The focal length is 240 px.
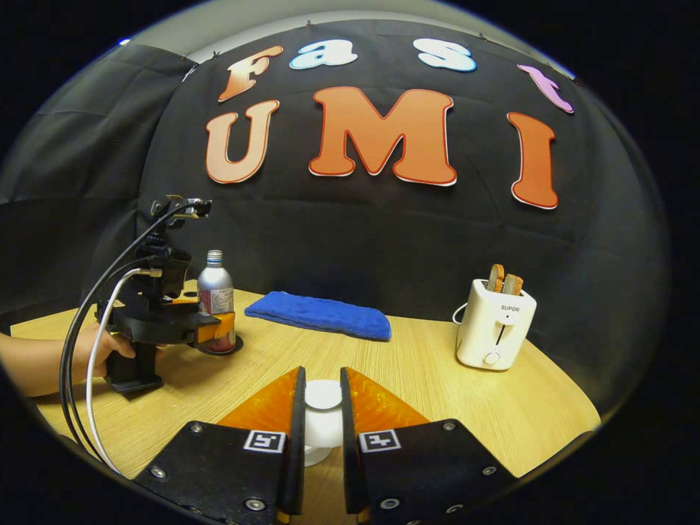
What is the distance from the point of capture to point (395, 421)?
3.19 inches

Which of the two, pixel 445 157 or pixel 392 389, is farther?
pixel 445 157

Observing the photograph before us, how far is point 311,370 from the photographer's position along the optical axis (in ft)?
1.21

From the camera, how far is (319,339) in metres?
0.49

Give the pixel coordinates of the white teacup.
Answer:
(319, 445)

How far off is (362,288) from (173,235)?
831 millimetres

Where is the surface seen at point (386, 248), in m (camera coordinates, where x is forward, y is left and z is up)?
(0.615, -0.097, 0.043)

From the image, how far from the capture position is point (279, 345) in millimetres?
437

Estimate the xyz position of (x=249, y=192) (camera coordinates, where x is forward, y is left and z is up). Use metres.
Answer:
(0.657, 0.310, 0.257)

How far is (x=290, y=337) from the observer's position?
48.4cm

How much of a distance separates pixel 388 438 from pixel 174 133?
124.6 cm

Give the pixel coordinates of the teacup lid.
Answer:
(323, 394)

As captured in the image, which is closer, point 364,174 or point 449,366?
point 449,366

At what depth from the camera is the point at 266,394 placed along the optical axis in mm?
102

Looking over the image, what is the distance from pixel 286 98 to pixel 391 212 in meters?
0.53

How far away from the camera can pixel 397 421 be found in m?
0.08

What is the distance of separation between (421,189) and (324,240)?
0.31 metres

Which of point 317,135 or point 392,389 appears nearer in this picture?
point 392,389

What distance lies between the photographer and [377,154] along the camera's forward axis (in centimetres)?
55.5
